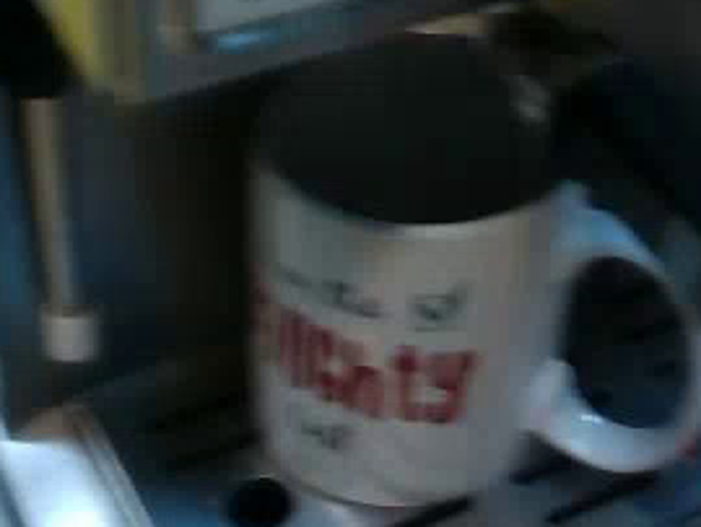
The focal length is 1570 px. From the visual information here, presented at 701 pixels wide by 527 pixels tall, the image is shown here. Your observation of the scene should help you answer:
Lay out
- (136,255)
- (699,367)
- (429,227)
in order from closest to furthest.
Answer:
(429,227) < (699,367) < (136,255)

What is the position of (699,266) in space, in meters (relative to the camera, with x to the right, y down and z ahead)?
(0.061, 0.000, 0.272)

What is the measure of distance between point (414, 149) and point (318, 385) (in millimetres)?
61

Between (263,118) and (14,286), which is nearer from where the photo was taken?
(263,118)

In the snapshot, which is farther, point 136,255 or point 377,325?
point 136,255

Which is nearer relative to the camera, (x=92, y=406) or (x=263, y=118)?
(x=263, y=118)

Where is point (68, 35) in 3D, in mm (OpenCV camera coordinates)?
(-46, -37, 259)

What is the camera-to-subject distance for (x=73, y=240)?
0.388 m

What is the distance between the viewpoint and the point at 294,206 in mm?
348

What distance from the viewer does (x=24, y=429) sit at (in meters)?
0.426

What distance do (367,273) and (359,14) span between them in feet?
0.339

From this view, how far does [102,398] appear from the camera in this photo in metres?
0.427

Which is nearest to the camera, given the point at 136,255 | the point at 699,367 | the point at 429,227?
the point at 429,227

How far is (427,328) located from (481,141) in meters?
0.049

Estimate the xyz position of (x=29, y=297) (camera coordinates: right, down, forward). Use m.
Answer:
(-0.081, 0.009, 0.402)

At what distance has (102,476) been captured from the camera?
1.354 ft

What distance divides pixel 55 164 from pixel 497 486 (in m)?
0.139

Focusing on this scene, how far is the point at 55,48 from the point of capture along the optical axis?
0.345m

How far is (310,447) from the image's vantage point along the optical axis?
0.395m

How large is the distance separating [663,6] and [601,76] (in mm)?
160

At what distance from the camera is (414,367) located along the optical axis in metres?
0.365

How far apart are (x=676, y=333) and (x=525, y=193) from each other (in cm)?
11.1

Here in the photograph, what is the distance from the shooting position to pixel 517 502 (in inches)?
15.92
